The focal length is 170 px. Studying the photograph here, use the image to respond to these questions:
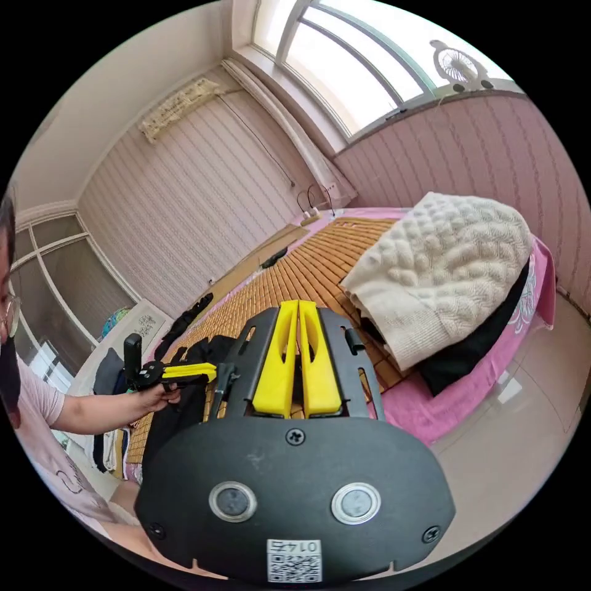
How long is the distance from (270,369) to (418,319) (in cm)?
19.4

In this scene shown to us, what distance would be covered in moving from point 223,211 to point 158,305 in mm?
1580

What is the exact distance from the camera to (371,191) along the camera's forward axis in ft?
4.462

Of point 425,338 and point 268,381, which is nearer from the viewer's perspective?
point 268,381

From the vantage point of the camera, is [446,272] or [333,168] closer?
[446,272]

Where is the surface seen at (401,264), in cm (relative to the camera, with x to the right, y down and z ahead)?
(17.3, -6.0, 24.1)

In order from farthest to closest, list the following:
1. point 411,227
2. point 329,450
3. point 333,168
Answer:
point 333,168
point 411,227
point 329,450

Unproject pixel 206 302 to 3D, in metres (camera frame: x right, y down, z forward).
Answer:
(-0.742, 0.004, 1.381)

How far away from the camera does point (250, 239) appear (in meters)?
2.009

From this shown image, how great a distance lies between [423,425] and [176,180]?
2.637 meters

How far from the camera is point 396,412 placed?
168 millimetres

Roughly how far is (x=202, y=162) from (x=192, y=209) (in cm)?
60.0

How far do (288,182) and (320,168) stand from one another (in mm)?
453

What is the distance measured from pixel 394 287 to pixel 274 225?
2018 millimetres

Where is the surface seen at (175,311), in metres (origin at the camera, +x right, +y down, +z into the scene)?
(-1.651, 0.136, 2.111)

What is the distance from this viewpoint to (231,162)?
1573 millimetres

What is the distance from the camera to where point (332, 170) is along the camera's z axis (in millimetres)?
1518

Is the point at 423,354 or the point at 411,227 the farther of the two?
the point at 411,227

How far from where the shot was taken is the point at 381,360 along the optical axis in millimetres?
232

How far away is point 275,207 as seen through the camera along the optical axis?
1.908 meters

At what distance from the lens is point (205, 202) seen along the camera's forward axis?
1.711 metres

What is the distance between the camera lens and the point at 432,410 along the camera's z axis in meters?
0.144

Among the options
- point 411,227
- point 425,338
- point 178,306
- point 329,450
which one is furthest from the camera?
point 178,306
